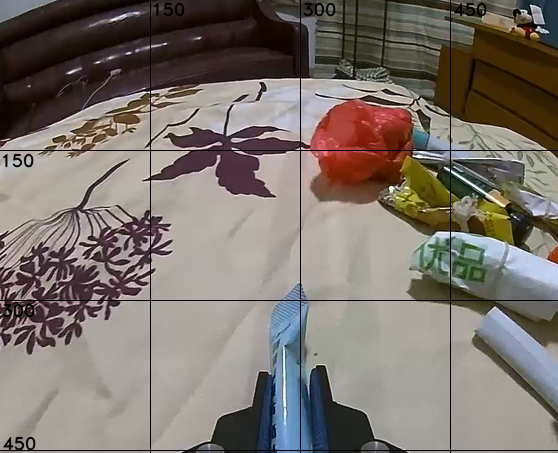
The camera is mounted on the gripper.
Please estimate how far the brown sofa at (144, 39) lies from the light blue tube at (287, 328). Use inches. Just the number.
94.7
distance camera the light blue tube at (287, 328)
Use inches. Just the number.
5.0
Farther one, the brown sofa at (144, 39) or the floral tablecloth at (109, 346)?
brown sofa
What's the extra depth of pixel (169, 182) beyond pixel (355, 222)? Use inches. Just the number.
1.7
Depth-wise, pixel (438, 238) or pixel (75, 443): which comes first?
pixel (75, 443)
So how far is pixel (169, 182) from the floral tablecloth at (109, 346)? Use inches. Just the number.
5.3
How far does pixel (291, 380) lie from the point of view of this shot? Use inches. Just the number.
4.1
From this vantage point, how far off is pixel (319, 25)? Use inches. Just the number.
93.0
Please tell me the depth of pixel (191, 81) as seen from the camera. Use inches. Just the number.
69.2
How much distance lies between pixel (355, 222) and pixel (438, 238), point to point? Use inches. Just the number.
2.2
